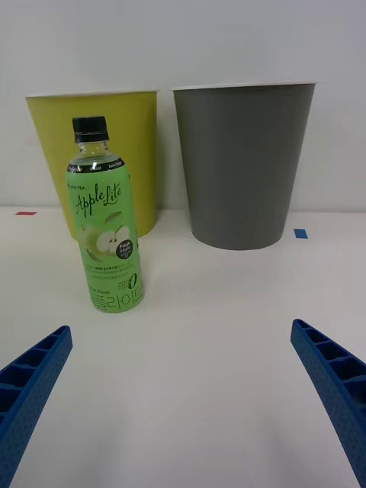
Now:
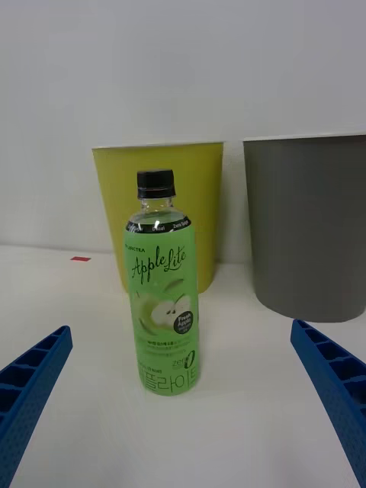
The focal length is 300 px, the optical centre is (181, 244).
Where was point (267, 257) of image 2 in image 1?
[198, 197]
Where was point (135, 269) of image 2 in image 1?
[78, 205]
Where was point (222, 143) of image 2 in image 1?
[155, 92]
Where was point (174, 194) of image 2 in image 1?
[107, 138]
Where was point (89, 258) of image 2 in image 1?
[35, 212]
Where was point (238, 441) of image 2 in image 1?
[173, 335]
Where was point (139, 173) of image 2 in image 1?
[74, 119]
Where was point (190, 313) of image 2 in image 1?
[129, 242]
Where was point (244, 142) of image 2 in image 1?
[174, 92]
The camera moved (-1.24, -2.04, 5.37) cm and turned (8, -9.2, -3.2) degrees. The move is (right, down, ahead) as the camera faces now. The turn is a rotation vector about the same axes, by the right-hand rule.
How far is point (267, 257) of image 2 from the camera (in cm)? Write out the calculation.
In image 1: (198, 197)
Lens distortion: small
Without the rotation = (198, 197) rotated by (-8, 9.2, 3.2) degrees = (248, 241)
Shift in x = 248 - 267 = -19 px
Pixels from centre = 248 - 181 = 67 px
Depth = (focal length * move right - pixels from centre * move ahead) / shift = (300 * (-1.24) - 67 * 5.37) / (-19) = (-372 - 359.79) / (-19) = -731.79 / (-19) = 38.5 cm
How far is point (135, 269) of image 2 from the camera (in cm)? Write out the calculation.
In image 1: (78, 205)
Lens distortion: small
Without the rotation = (78, 205) rotated by (-8, 9.2, 3.2) degrees = (131, 244)
Shift in y = 244 - 269 = -25 px
Pixels from centre = 244 - 244 = 0 px
Depth = (focal length * move down - pixels from centre * move ahead) / shift = (300 * (-2.04) - 0 * 5.37) / (-25) = (-612 - 0) / (-25) = -612 / (-25) = 24.5 cm
